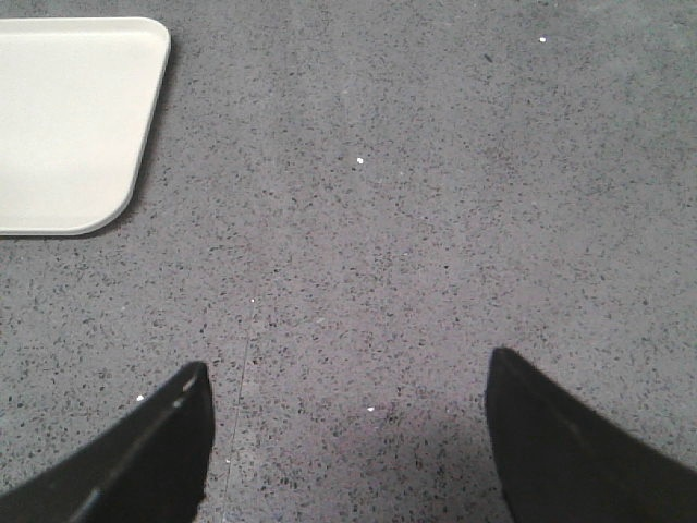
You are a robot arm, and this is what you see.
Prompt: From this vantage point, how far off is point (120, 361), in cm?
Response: 30.8 centimeters

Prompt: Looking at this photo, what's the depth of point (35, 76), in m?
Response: 0.438 meters

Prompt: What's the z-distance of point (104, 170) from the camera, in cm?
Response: 38.3 centimeters

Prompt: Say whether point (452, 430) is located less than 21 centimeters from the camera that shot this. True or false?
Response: false

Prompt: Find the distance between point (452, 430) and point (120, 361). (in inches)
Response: 7.4 inches

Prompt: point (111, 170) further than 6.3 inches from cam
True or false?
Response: true

